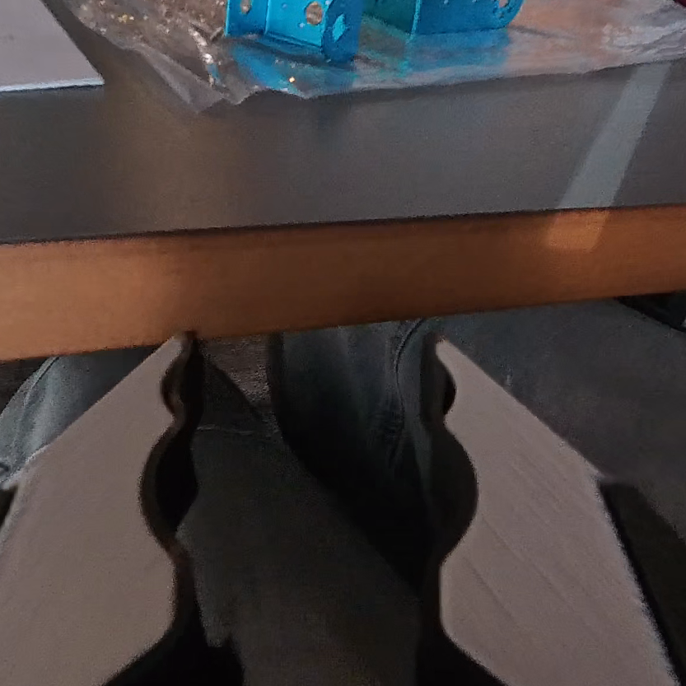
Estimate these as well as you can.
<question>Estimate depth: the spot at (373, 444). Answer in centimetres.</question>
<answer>28.5 centimetres</answer>
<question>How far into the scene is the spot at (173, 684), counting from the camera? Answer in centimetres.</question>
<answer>6.6 centimetres</answer>
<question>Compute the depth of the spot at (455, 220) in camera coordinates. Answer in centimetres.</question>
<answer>17.3 centimetres</answer>
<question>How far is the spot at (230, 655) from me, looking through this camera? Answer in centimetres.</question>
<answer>19.9 centimetres</answer>
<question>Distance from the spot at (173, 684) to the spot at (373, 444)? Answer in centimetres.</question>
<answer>22.2 centimetres</answer>
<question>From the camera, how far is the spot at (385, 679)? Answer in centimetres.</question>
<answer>20.8 centimetres</answer>
